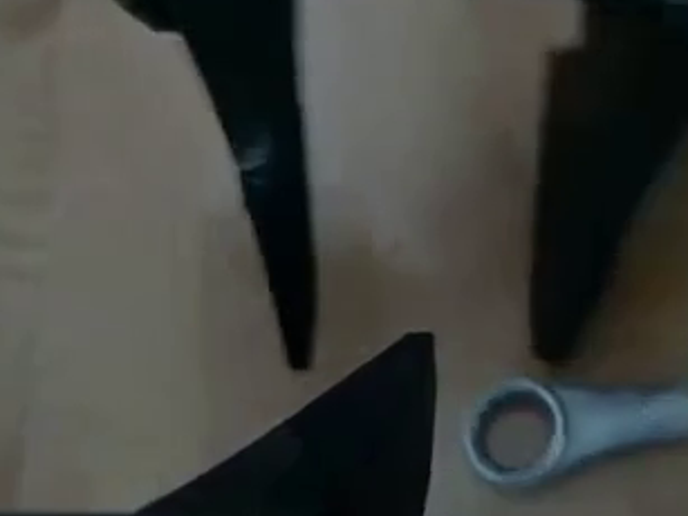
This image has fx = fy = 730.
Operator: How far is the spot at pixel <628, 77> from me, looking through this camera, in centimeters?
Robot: The distance between the lens and the spot at pixel <628, 77> is 12.7 cm.
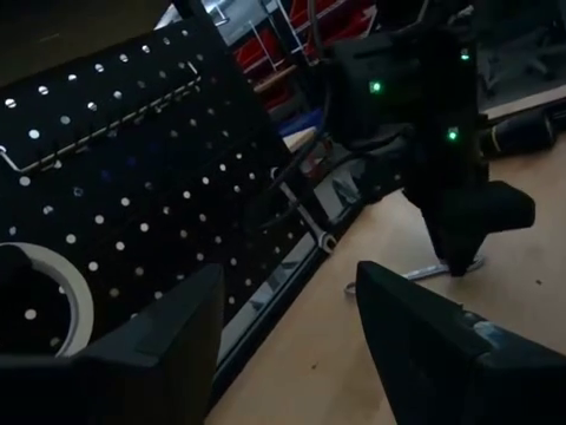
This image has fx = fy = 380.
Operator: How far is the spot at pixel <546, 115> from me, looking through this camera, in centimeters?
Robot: The distance between the lens and the spot at pixel <546, 115> is 49.7 cm.
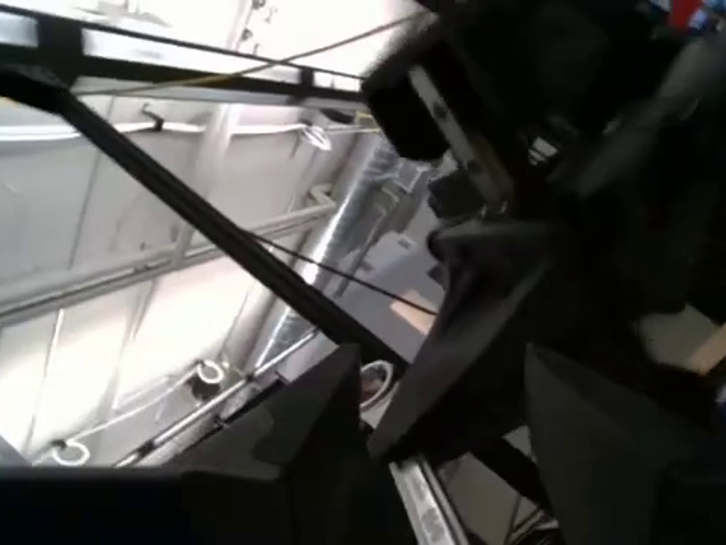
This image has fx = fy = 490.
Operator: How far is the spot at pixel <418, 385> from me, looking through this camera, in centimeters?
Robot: The distance between the lens and the spot at pixel <418, 385> is 14.9 cm.
